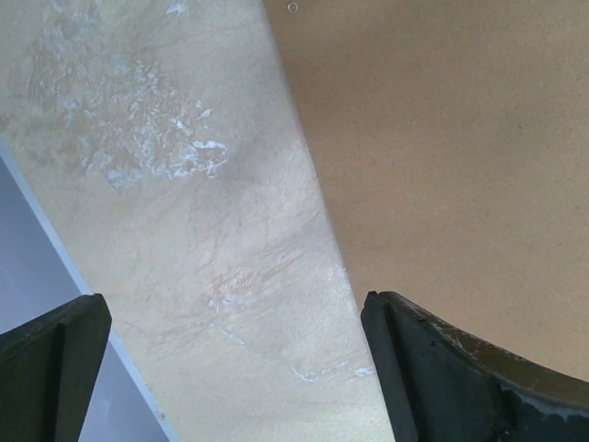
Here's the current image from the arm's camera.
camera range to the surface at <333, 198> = 23.8 centimetres
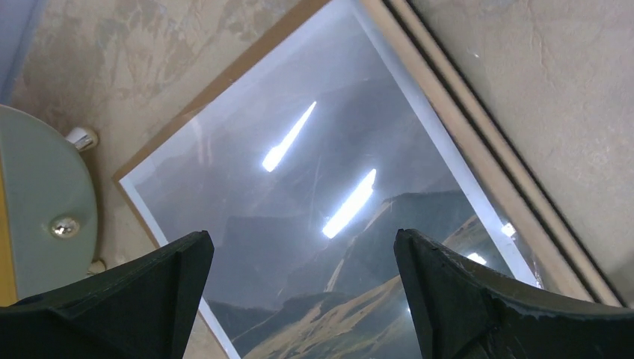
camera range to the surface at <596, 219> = 22.1 centimetres
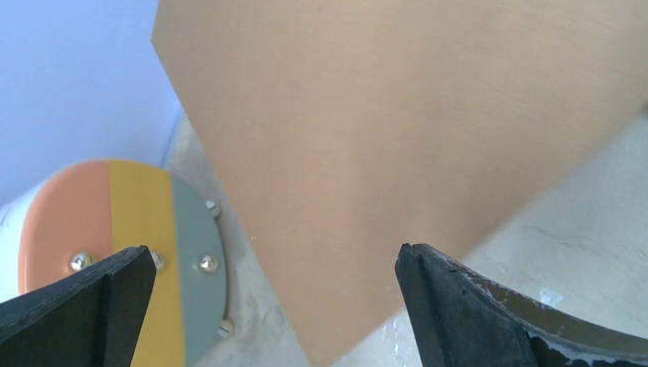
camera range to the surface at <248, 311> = 52.6 centimetres
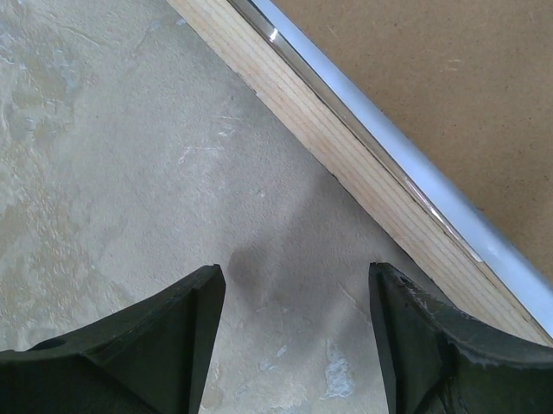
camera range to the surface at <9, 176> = 17.7 centimetres
